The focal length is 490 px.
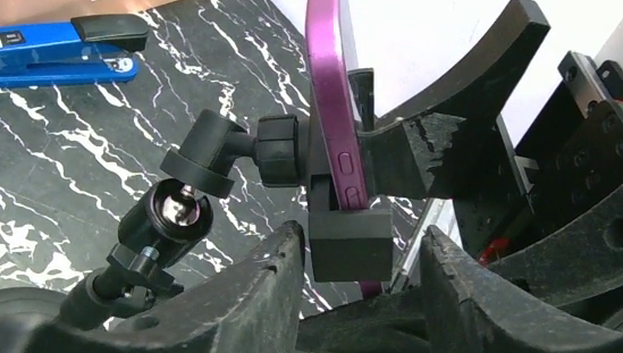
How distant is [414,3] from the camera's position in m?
0.680

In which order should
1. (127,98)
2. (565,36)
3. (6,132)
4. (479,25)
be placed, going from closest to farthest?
1. (6,132)
2. (127,98)
3. (565,36)
4. (479,25)

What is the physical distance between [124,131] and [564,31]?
0.545 m

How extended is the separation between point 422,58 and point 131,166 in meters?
0.446

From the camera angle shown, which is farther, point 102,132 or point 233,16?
point 233,16

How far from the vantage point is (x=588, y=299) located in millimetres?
124

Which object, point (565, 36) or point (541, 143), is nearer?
point (541, 143)

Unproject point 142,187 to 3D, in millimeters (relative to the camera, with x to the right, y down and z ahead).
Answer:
(-146, 10, 448)

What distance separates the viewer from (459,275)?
0.096 meters

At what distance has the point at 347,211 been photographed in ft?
0.456

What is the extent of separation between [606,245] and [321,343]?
9.6cm

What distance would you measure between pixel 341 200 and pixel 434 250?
0.032 metres

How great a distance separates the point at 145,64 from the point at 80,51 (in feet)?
0.297

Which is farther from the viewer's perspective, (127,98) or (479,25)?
(479,25)

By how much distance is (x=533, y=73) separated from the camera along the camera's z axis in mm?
654

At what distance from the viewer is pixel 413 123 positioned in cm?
20.1

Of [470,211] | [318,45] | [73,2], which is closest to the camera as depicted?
[318,45]

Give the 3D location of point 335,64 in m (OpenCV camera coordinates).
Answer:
(0.005, -0.024, 0.107)

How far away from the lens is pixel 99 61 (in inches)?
18.75

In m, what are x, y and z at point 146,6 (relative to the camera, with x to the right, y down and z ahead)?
(-0.179, -0.188, 0.562)

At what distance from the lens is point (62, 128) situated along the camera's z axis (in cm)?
43.2

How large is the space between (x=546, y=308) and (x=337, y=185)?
2.57 inches

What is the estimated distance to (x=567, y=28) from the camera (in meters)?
0.608
